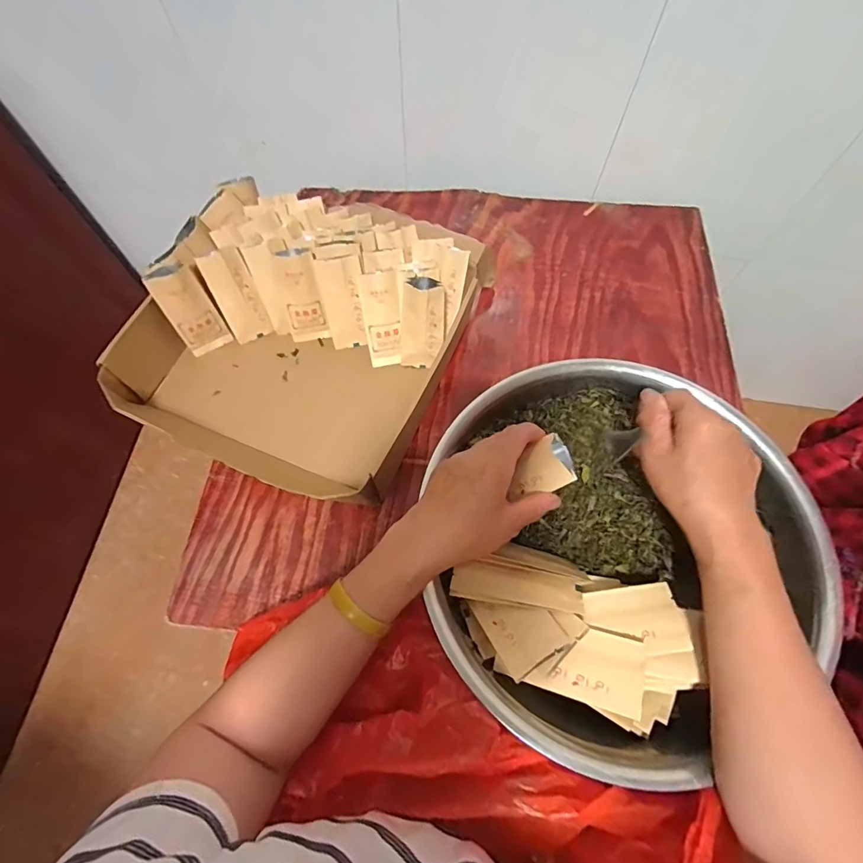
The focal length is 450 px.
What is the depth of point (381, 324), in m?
0.518
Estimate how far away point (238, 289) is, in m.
0.530
